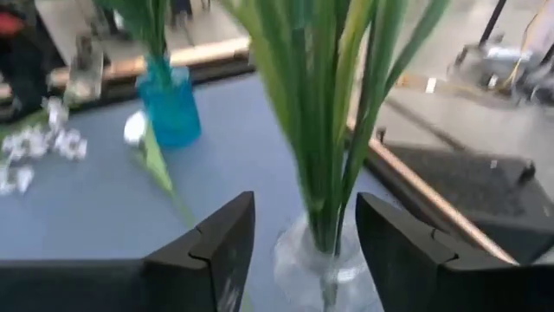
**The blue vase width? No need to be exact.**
57 millimeters

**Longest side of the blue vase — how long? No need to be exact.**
111 millimeters

